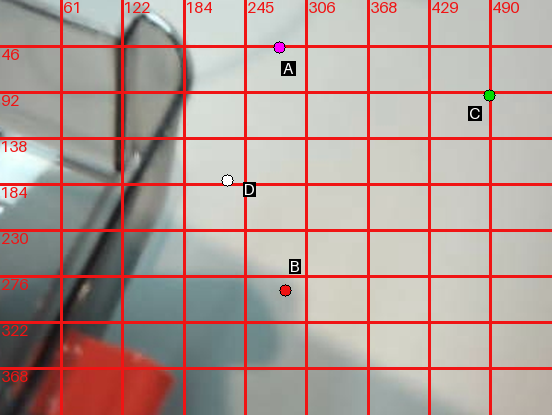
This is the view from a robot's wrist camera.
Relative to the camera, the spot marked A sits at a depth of 11.0 inches.
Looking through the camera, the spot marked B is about 8.5 inches away.
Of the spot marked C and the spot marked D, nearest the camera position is the spot marked D.
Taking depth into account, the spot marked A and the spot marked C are 3.5 inches apart.
